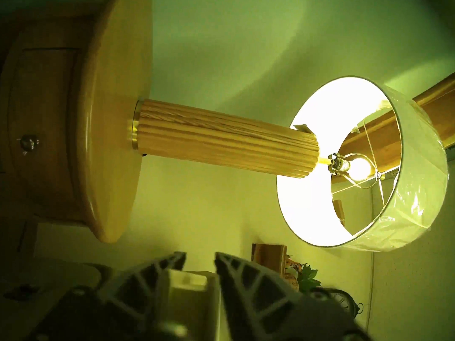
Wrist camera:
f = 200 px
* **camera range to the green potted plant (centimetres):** 116.8
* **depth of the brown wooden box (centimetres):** 118.3
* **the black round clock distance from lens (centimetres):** 135.6
